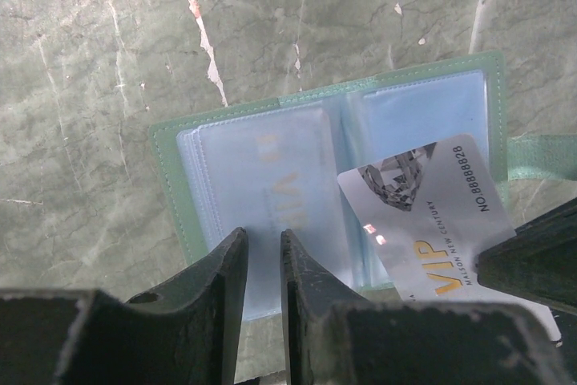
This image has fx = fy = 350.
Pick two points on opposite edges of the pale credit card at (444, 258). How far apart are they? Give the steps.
True size: about 5.2 cm
Edges: (393, 282), (513, 228)
Size in the image = sqrt((513 - 393)^2 + (282 - 228)^2) = 132 px
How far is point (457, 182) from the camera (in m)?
0.12
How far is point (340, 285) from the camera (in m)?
0.09
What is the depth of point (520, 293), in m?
0.11
